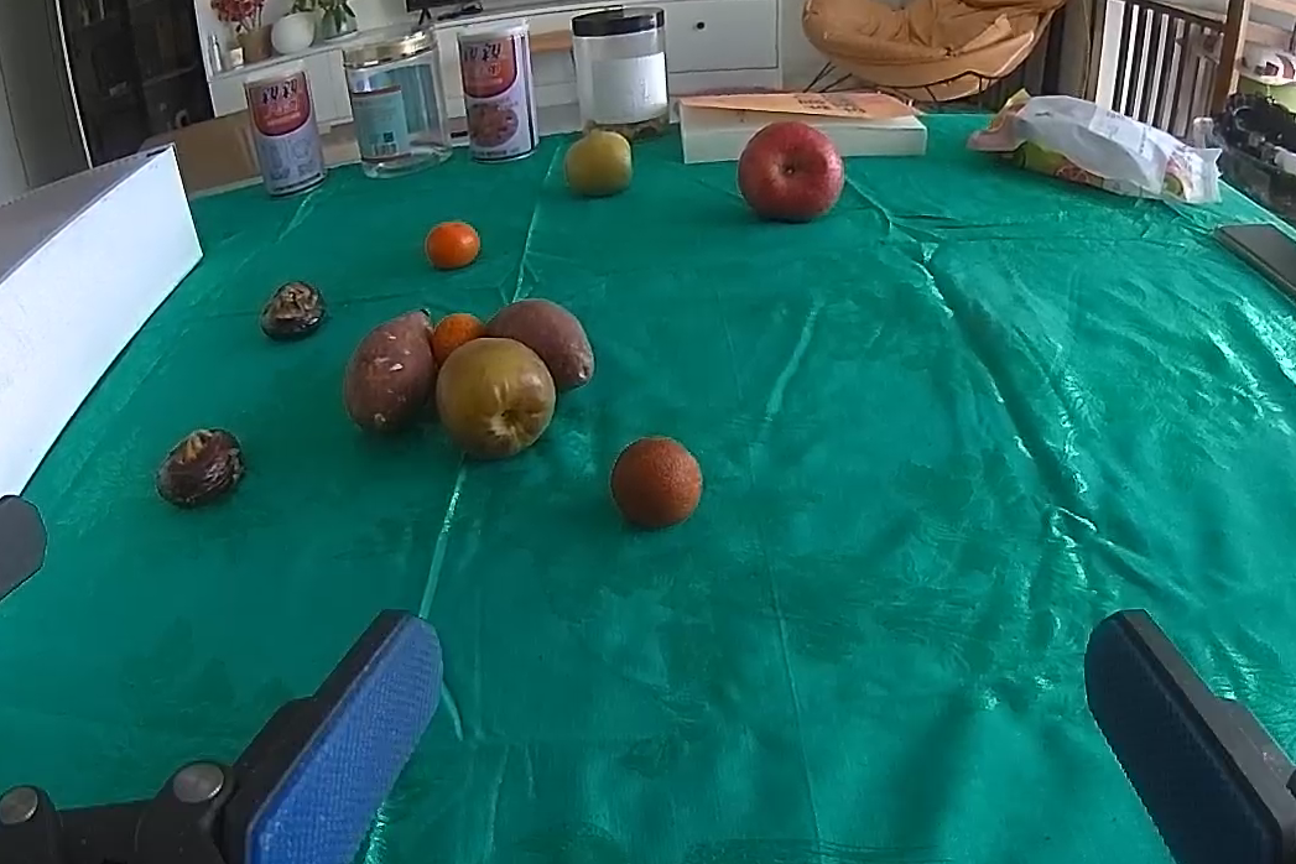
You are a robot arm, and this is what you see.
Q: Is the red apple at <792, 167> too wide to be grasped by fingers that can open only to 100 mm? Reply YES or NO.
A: NO
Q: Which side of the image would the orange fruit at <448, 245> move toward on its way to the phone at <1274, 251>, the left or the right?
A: Right
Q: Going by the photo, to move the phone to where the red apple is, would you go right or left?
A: Left
